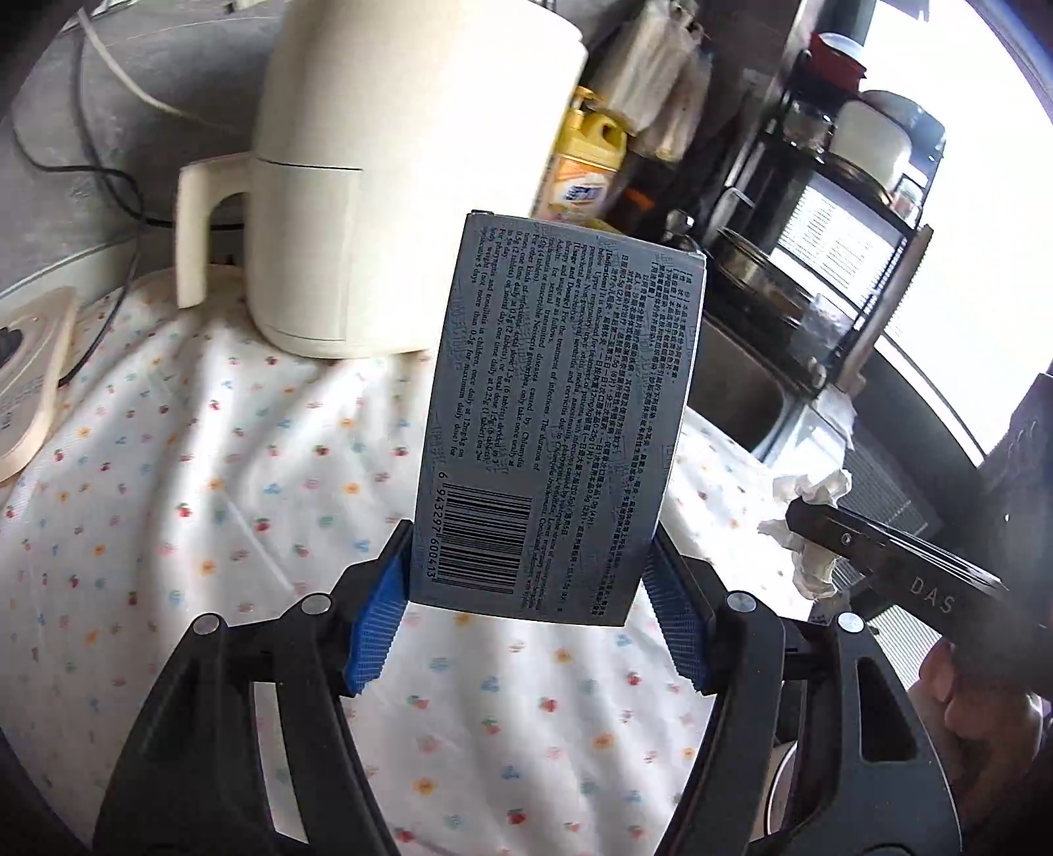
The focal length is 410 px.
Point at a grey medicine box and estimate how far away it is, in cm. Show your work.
Location: (560, 409)
Edge pixels: (430, 403), (675, 446)
Apparent span = sqrt((675 - 430)^2 + (446 - 403)^2) = 249 px
True span ≈ 6.2 cm
Distance = focal length * true span / apparent span = 410 * 6.2 / 249 = 10.2 cm
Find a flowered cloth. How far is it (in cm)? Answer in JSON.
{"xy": [198, 501], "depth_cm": 15.2}
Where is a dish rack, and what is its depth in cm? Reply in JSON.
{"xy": [823, 231], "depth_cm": 59.9}
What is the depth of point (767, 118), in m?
0.435
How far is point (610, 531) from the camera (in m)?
0.100
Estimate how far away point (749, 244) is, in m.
0.585
